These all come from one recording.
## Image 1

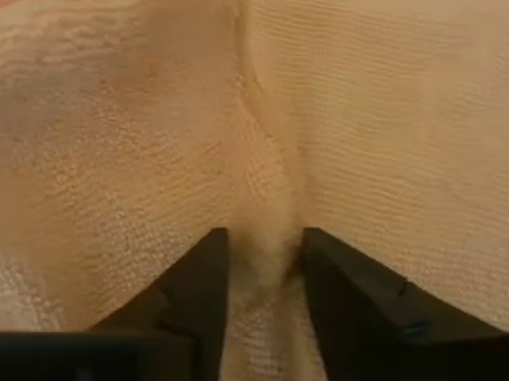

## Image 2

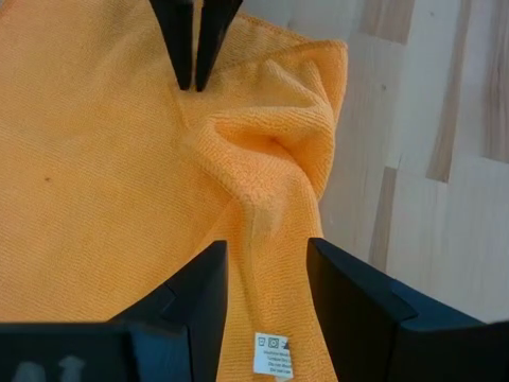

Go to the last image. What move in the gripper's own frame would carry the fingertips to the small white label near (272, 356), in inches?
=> I'd say 0.4 inches right, 3.8 inches down and 2.2 inches forward.
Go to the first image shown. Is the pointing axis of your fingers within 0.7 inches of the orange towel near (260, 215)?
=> yes
